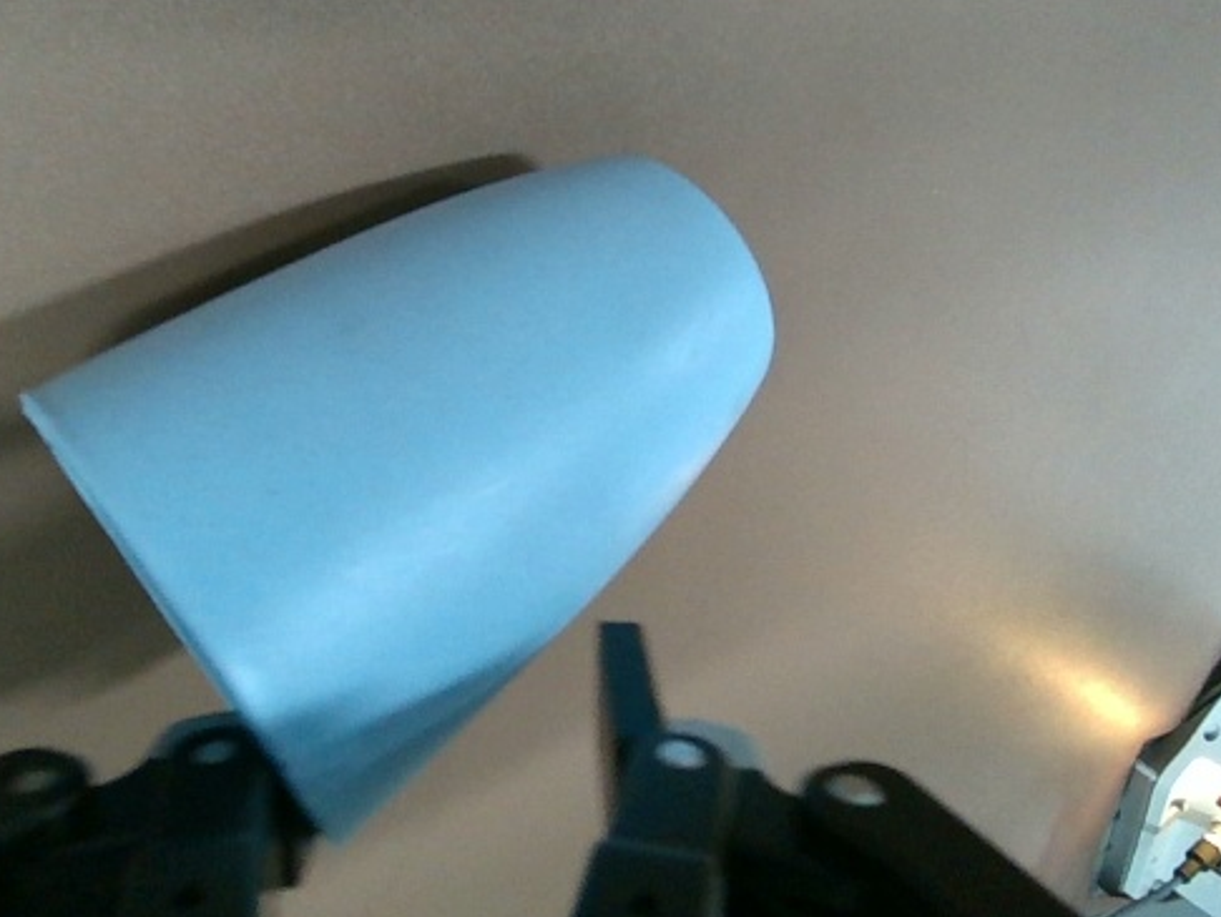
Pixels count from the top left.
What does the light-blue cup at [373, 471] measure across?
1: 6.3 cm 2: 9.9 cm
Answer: 1: 6.3 cm
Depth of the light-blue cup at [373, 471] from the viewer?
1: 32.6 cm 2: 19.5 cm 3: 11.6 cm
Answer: 3: 11.6 cm
